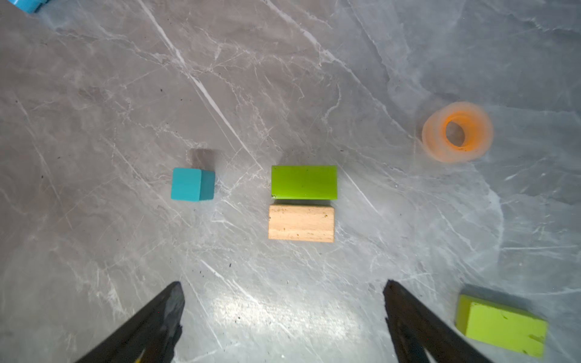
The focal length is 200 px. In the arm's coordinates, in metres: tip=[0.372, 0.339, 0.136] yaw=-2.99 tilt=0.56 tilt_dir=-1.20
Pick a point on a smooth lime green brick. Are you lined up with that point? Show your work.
Smooth lime green brick: pixel (501, 325)
Going straight down, the gripper lands at: (295, 243)
Error right in the image: about 0.177 m
Error up in the image: about -0.066 m
Image right, in the arm's axes = (cos(yaw), sin(yaw)) = (cos(-2.99), sin(-2.99)) = (-0.989, -0.151)
Image up, in the arm's axes = (-sin(yaw), cos(yaw)) = (0.151, -0.989)
Move = error right * image right + error up * image up = 0.177 * (-0.989, -0.151) + (-0.066) * (0.151, -0.989) = (-0.185, 0.039) m
New position = tip + move = (0.372, 0.339) + (-0.185, 0.039) = (0.187, 0.378) m
Length of the move = sqrt((-0.185)^2 + 0.039^2) = 0.189 m
Lined up (within 0.02 m)? 0.189 >= 0.02, so no
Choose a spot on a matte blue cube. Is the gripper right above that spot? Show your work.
Matte blue cube: pixel (192, 182)
Going straight down, the gripper lands at: (295, 243)
Error right in the image: about -0.099 m
Error up in the image: about 0.054 m
Image right, in the arm's axes = (cos(yaw), sin(yaw)) = (cos(-2.99), sin(-2.99)) = (-0.989, -0.151)
Image up, in the arm's axes = (-sin(yaw), cos(yaw)) = (0.151, -0.989)
Move = error right * image right + error up * image up = -0.099 * (-0.989, -0.151) + 0.054 * (0.151, -0.989) = (0.106, -0.038) m
New position = tip + move = (0.372, 0.339) + (0.106, -0.038) = (0.478, 0.301) m
Length of the move = sqrt(0.106^2 + (-0.038)^2) = 0.113 m
Lined up (within 0.02 m)? 0.113 >= 0.02, so no
